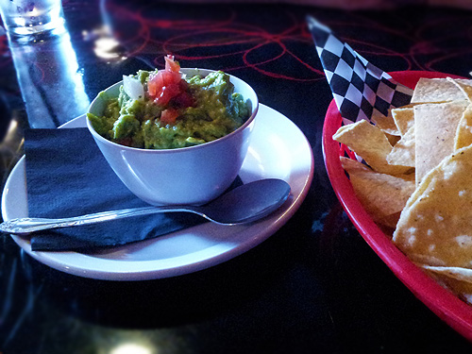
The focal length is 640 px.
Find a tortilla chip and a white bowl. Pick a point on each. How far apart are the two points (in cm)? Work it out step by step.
Tortilla chip: pixel (435, 133), depth ~ 41.3 cm
White bowl: pixel (179, 163), depth ~ 37.7 cm
Offset across the image ~ 16.4 cm
Depth offset = 41.3 - 37.7 = 3.6 cm
Distance = sqrt(offset across the image**2 + depth offset**2) = sqrt(16.4**2 + 3.6**2) = 16.8 cm
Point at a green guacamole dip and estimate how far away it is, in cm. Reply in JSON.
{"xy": [187, 124], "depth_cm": 39.1}
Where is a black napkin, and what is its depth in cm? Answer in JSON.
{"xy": [85, 193], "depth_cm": 41.5}
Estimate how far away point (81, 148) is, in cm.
45.5
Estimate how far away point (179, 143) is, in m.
0.381
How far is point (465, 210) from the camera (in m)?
0.376
